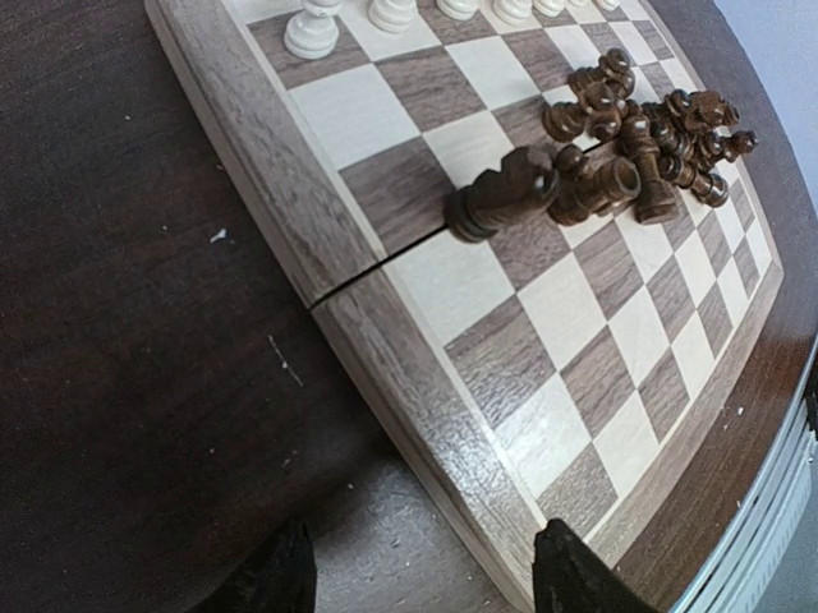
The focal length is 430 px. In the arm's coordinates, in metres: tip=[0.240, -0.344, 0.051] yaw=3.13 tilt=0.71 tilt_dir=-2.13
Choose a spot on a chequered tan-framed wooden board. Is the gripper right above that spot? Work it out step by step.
Chequered tan-framed wooden board: at (550, 369)
Spot straight below the gripper: (372, 501)
Error right in the image ≈ 0.051 m
Error up in the image ≈ 0.043 m
Image right, in the arm's axes = (cos(yaw), sin(yaw)) = (cos(3.13), sin(3.13)) = (-1.000, 0.012)
Image up, in the arm's axes = (-sin(yaw), cos(yaw)) = (-0.012, -1.000)
Move = error right · image right + error up · image up = 0.051 · (-1.000, 0.012) + 0.043 · (-0.012, -1.000) = (-0.052, -0.042) m
New position = tip + move = (0.240, -0.344) + (-0.052, -0.042) = (0.188, -0.386) m
Length of the move = √((-0.052)² + (-0.042)²) = 0.067 m
Lined up (within 0.02 m)? 0.067 ≥ 0.02, so no
